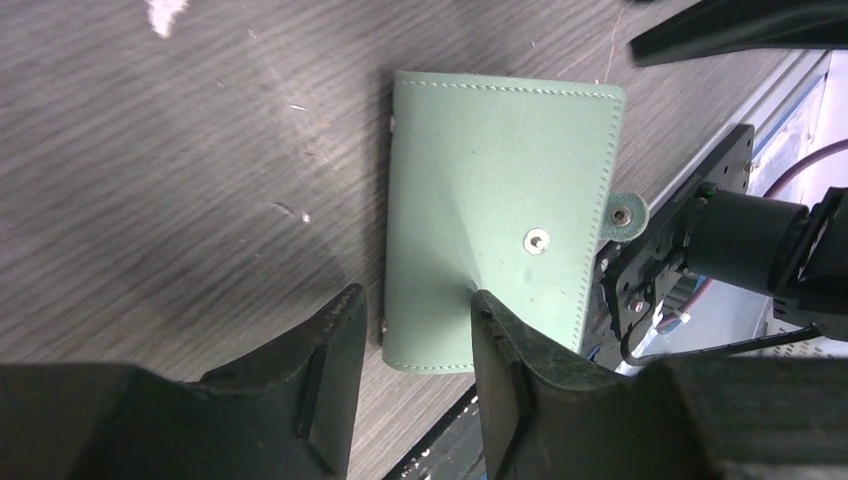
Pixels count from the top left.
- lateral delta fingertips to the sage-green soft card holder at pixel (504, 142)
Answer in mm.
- Should be 28 mm right.
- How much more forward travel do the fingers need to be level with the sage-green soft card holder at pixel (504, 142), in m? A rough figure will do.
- Around 0.03 m to go.
